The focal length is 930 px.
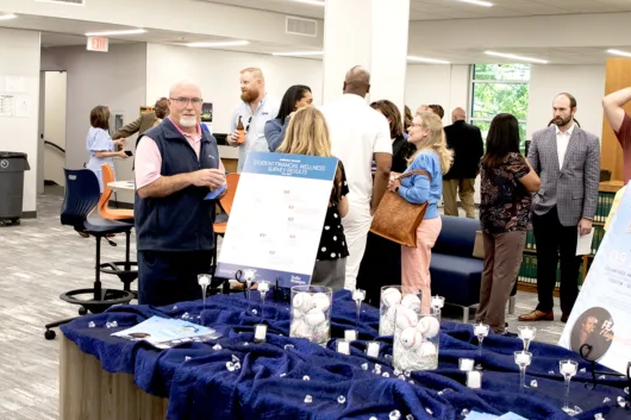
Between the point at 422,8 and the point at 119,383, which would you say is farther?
the point at 422,8

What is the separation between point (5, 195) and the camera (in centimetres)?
1234

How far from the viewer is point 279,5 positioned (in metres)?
13.7

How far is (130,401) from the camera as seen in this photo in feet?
12.3

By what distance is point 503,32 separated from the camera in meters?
14.7

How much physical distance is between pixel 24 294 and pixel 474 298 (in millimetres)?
3676

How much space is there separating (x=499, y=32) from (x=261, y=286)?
11956 millimetres

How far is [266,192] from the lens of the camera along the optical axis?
12.6 ft

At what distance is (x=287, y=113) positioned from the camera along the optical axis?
6131mm

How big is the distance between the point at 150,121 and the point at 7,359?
4.43m

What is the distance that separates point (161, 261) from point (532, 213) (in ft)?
12.7

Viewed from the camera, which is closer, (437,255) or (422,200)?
(422,200)

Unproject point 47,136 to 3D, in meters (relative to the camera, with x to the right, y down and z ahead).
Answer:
(-5.33, -1.47, 18.24)

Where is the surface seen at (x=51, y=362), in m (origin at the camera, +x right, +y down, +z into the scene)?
(-1.62, 0.94, 5.64)

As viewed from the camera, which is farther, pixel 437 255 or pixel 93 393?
pixel 437 255

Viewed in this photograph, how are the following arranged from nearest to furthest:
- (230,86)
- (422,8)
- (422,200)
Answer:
(422,200) → (422,8) → (230,86)

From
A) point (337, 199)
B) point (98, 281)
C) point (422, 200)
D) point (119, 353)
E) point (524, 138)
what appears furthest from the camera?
point (524, 138)

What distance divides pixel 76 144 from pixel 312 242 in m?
14.0

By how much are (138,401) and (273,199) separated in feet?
3.29

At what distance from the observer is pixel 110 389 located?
3670 millimetres

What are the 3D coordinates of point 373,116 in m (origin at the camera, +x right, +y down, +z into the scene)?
(0.36, -0.59, 5.91)

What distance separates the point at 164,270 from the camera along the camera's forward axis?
4402 mm

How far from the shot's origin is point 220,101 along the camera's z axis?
56.2ft
